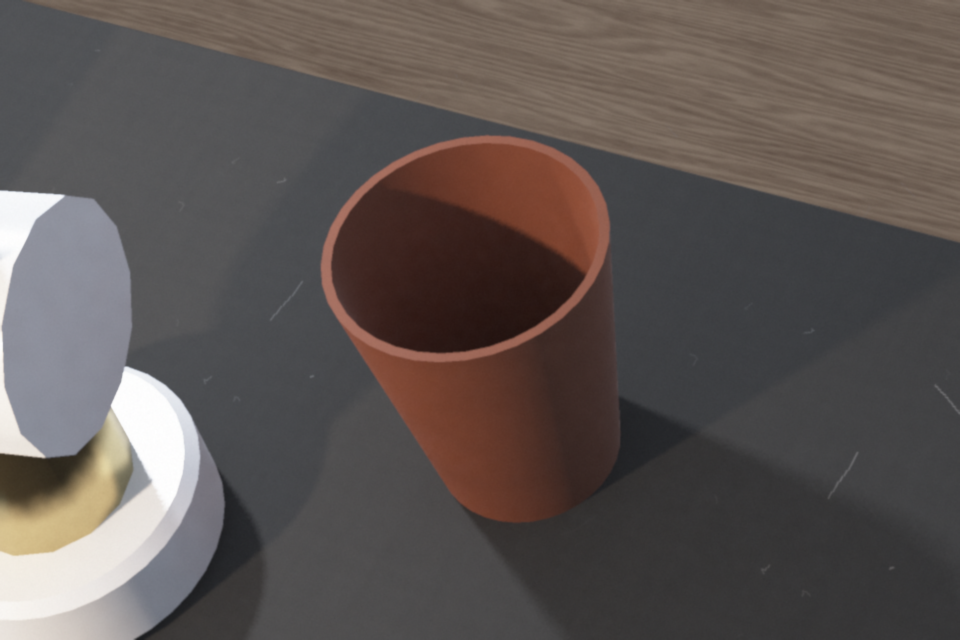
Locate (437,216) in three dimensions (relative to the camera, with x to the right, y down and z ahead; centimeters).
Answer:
(-1.3, -3.2, 69.5)

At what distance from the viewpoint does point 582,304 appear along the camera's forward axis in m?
0.634

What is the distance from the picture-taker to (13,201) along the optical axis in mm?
630

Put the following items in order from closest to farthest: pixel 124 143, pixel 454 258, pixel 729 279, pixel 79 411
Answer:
pixel 79 411, pixel 454 258, pixel 729 279, pixel 124 143

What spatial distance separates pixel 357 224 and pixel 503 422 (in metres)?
0.076

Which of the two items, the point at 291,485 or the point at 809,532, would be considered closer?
the point at 809,532

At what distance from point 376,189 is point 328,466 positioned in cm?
11.1

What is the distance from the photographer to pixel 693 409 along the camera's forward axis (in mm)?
726

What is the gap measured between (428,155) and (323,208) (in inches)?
5.63

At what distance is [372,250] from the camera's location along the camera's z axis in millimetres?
684

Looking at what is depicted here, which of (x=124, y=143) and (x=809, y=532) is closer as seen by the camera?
(x=809, y=532)

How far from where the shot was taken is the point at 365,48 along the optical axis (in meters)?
2.217

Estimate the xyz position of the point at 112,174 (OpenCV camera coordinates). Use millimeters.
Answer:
(-139, -55, 850)

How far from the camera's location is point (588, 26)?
2.172 metres

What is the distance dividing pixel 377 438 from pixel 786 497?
0.455 feet

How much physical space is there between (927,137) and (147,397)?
1.374 m

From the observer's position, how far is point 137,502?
0.704 m

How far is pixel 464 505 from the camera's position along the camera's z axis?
720mm

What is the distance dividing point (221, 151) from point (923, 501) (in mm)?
307

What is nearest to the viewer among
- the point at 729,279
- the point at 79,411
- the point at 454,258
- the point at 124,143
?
the point at 79,411

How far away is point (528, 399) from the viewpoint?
2.134 feet

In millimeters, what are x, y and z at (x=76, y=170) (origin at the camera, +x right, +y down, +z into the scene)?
(-154, -57, 856)

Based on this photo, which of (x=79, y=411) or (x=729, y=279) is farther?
(x=729, y=279)
